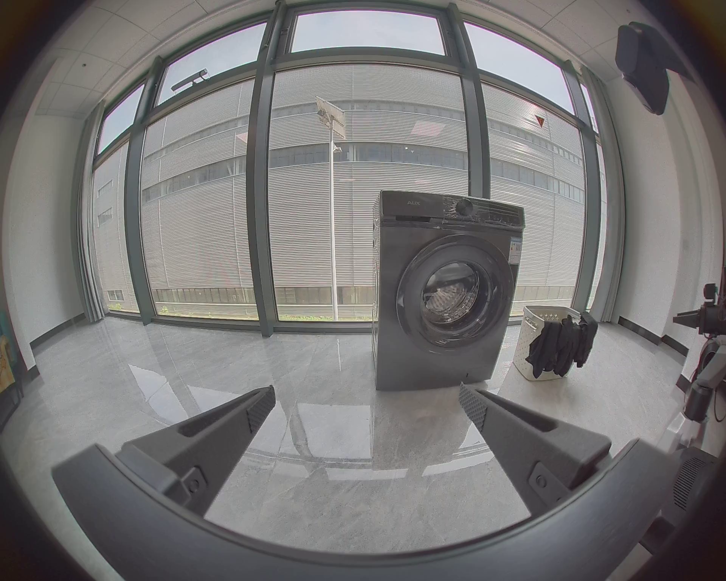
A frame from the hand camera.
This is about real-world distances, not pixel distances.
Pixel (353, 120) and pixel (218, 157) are 40.0 in apart.
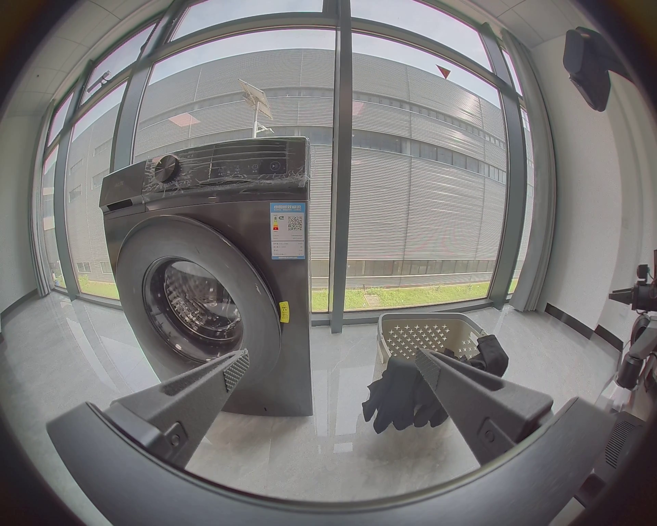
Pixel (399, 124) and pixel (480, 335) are 44.3 in apart.
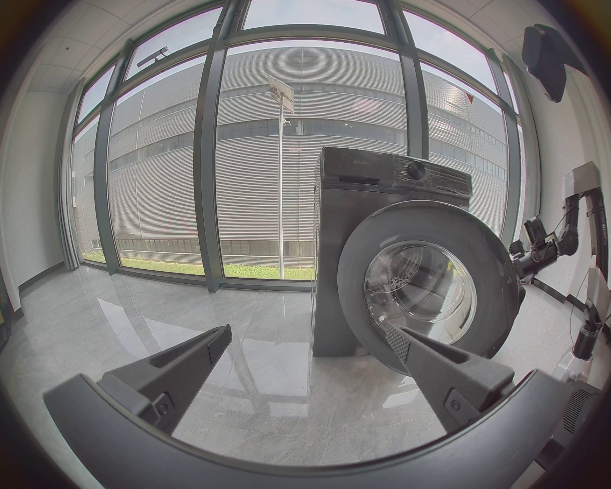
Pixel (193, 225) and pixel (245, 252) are 18.8 in apart.
